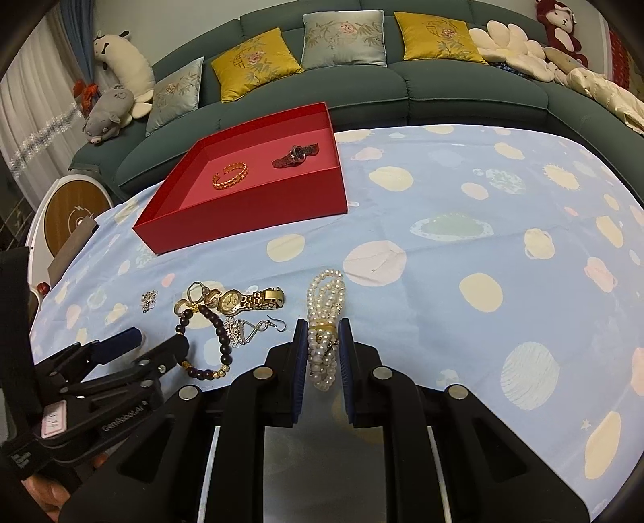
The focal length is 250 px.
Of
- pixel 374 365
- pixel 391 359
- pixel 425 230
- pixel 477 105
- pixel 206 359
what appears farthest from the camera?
pixel 477 105

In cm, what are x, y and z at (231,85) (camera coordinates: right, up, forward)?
(-43.4, 84.0, 90.9)

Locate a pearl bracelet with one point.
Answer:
(325, 322)

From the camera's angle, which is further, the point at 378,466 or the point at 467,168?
the point at 467,168

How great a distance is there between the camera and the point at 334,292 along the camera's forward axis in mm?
144

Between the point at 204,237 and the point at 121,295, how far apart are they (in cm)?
14.1

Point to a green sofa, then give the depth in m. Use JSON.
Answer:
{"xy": [362, 89], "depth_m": 0.682}

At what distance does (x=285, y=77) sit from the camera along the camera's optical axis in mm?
899

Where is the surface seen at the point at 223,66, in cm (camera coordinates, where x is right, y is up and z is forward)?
(-50.4, 99.8, 90.1)

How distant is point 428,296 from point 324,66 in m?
1.21

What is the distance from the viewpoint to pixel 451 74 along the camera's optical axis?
0.62m

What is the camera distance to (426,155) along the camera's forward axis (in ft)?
0.86

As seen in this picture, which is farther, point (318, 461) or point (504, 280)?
point (504, 280)

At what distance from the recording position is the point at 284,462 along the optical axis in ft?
0.35

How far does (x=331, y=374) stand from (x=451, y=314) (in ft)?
0.29

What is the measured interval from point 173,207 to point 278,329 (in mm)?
251

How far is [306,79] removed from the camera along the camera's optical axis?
0.78 meters

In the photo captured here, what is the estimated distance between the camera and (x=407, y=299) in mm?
157

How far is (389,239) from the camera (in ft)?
0.64

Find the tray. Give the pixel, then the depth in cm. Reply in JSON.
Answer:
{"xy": [250, 217], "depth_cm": 22.3}
